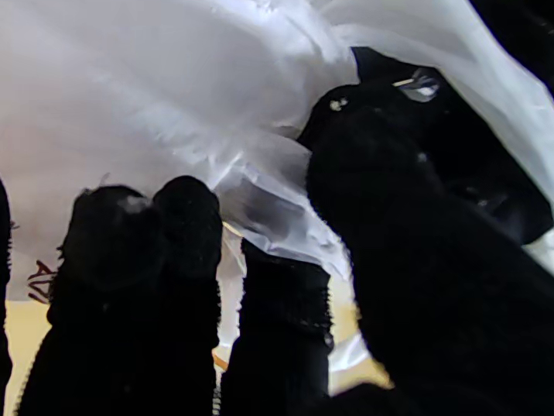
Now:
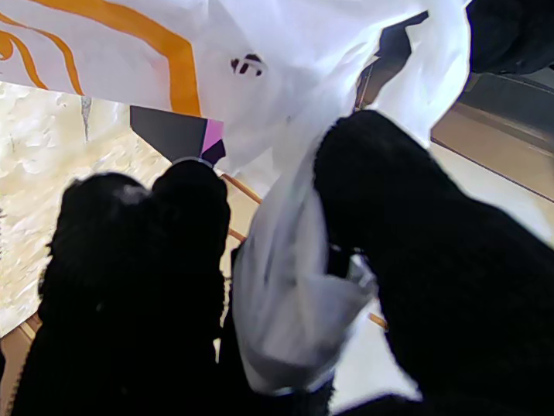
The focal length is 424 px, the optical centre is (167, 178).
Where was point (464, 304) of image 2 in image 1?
on the gripper
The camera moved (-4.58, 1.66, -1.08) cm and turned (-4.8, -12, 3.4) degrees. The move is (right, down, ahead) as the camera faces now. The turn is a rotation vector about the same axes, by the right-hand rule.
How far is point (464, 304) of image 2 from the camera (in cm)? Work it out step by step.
Same point in image 1: it moves with the camera, so can't triangulate
Depth ≈ 5.5 cm
